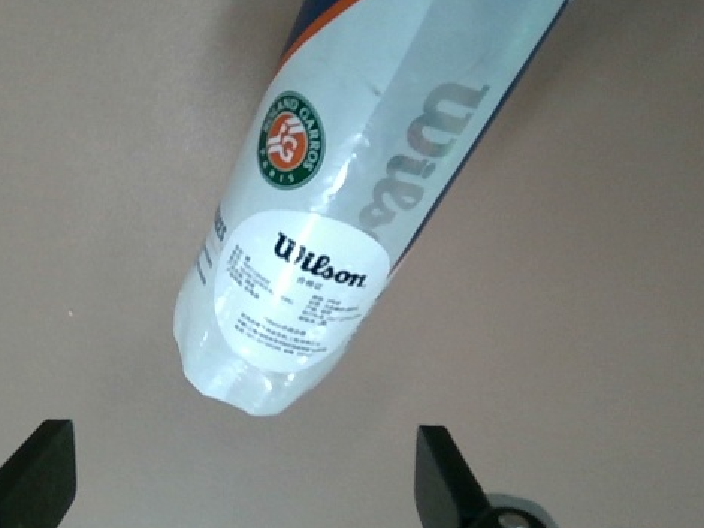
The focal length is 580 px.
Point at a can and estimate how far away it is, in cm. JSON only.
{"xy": [381, 172], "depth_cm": 17.5}
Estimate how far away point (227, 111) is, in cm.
24.7
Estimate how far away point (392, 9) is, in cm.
15.4
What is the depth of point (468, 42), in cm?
15.4
